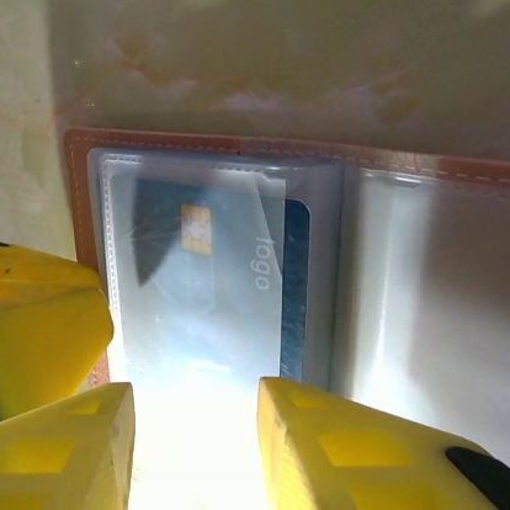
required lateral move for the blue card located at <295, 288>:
right
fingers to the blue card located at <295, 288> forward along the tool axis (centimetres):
1.3
